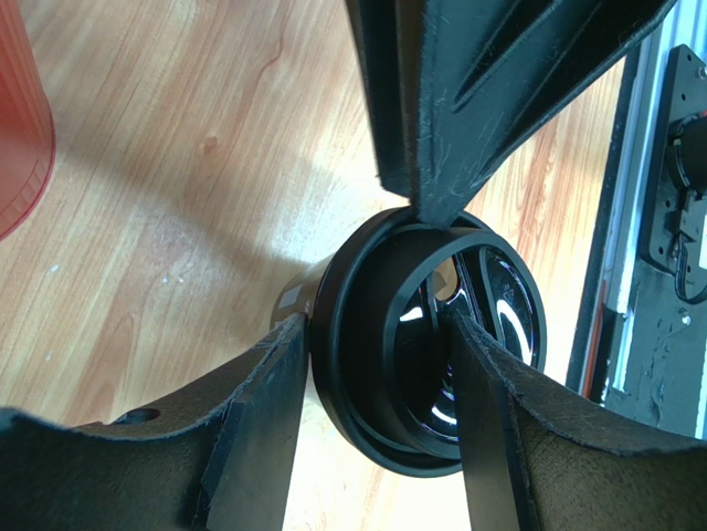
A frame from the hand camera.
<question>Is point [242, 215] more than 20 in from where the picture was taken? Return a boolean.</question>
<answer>False</answer>
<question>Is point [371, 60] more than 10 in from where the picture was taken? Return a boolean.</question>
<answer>False</answer>
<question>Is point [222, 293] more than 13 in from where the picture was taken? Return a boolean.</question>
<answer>False</answer>
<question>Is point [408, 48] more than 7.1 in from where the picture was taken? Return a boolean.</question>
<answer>False</answer>
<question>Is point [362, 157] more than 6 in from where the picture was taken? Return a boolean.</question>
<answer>True</answer>
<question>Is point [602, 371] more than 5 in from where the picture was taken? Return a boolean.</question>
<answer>True</answer>
